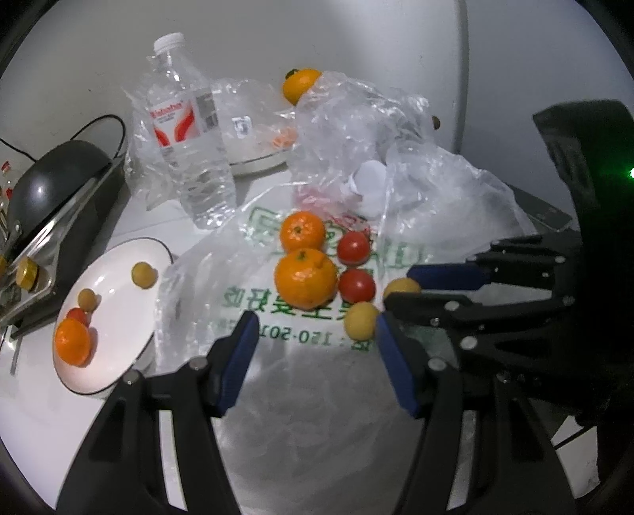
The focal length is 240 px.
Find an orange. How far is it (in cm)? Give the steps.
Pixel: (304, 274)
Edge pixels: (277, 288), (336, 269)
Span in pixels = √((336 - 277)² + (288 - 269)²) = 62 px
True span ≈ 4.3 cm
Depth = focal length · true span / span in pixels = 240 · 4.3 / 62 = 16.6 cm
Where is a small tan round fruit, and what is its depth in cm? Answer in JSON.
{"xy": [359, 321], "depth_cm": 14.7}
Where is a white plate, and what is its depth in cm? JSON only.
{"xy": [122, 321], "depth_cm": 17.2}
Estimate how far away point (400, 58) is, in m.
0.475
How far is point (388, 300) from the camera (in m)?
0.143
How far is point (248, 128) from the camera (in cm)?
30.7
